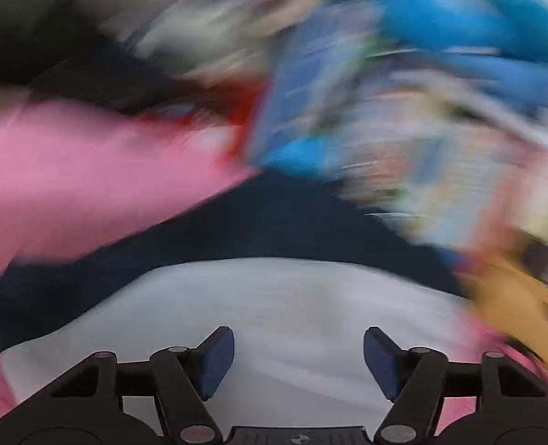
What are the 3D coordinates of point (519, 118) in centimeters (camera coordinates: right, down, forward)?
(28.8, -13.3, 31.8)

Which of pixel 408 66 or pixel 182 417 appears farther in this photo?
pixel 408 66

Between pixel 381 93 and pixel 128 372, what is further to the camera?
pixel 381 93

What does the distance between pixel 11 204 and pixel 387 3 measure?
1.627 ft

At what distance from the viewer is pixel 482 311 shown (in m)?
0.352

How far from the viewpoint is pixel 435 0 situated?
1.066 ft

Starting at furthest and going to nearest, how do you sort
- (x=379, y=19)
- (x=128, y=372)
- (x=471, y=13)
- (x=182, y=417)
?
(x=379, y=19)
(x=471, y=13)
(x=128, y=372)
(x=182, y=417)

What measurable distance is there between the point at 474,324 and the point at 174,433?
15.36 inches

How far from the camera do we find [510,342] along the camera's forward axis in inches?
12.33

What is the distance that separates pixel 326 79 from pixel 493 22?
0.242 meters

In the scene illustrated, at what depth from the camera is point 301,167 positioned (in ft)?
1.382

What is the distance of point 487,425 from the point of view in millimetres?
47

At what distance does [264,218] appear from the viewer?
237mm

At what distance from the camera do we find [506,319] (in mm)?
329

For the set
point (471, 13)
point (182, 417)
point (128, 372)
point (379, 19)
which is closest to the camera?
point (182, 417)

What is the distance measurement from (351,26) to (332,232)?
308 mm

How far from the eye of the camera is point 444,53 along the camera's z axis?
0.357 m

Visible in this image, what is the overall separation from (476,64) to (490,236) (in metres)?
0.222

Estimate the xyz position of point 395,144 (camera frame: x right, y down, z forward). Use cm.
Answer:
(15.6, -10.4, 41.8)

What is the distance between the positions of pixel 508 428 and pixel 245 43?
46.0 centimetres

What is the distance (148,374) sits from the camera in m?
0.081

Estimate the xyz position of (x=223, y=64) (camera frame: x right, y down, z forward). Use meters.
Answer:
(-0.067, -0.204, 0.404)
